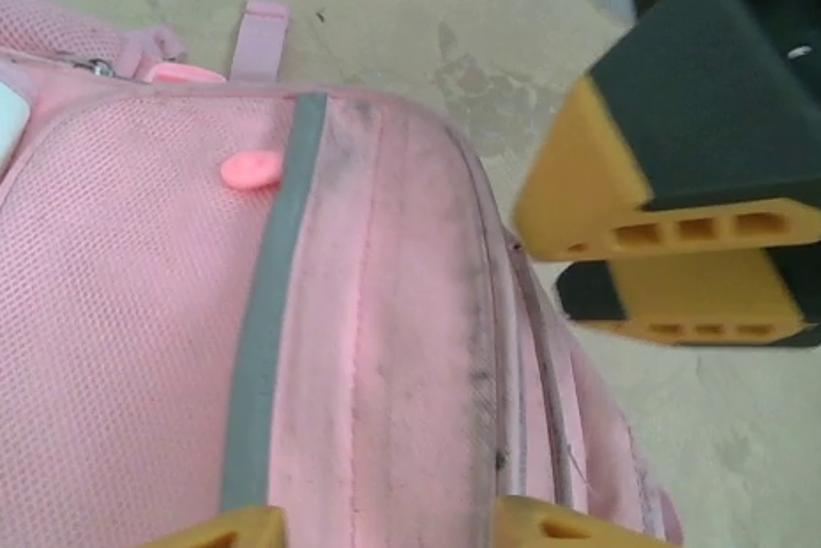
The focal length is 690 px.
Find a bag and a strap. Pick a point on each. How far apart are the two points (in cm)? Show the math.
Bag: pixel (128, 308), depth ≈ 19.6 cm
Strap: pixel (265, 22), depth ≈ 41.2 cm
Gap across the image ≈ 16.2 cm
Depth gap = 41.2 − 19.6 = 21.6 cm
Distance = √(gap across the image² + depth gap²) = √(16.2² + 21.6²) = 27.0 cm
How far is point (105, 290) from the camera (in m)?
0.197
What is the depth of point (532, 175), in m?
0.164
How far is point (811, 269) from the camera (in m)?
0.181
